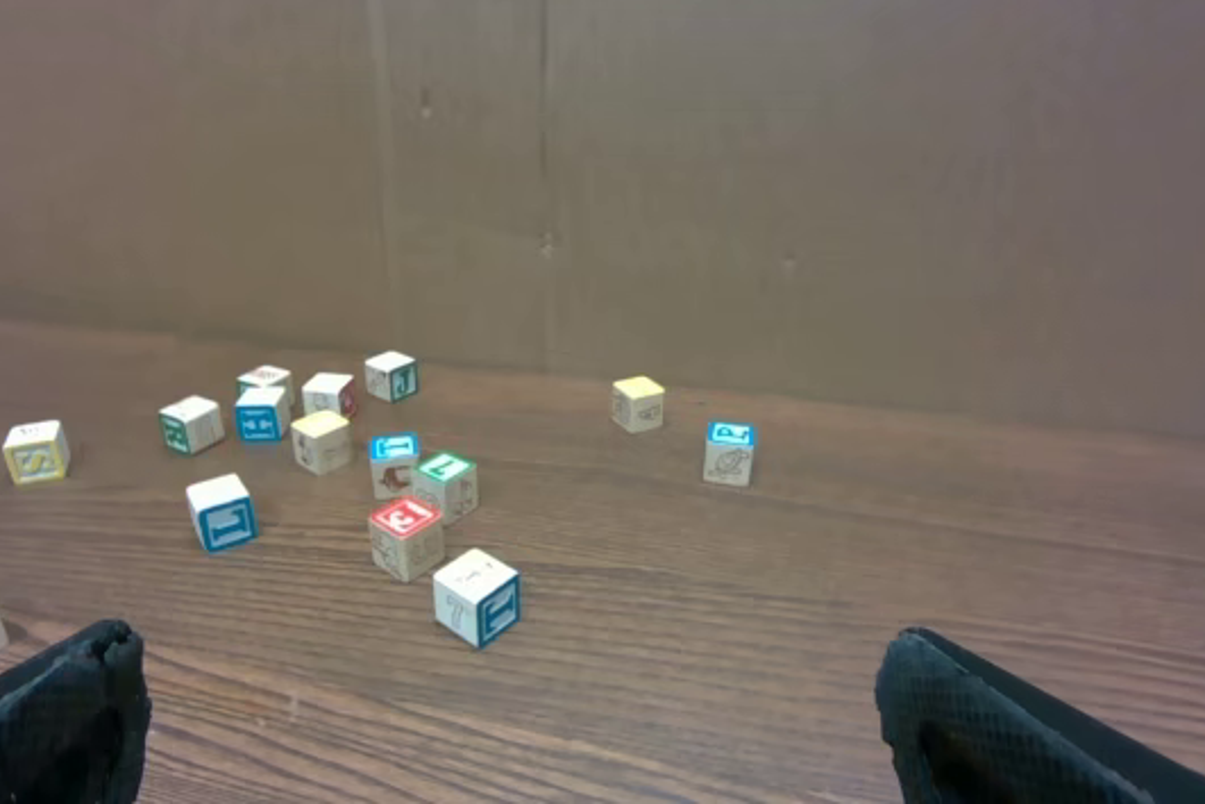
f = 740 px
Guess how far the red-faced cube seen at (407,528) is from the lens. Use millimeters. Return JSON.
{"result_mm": 394}
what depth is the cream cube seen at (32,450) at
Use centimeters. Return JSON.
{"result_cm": 48.8}
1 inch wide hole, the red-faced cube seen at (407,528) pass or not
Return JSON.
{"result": false}
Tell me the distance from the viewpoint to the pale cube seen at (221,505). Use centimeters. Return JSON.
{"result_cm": 41.8}
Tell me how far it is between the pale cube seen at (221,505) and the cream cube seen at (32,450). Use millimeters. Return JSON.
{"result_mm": 173}
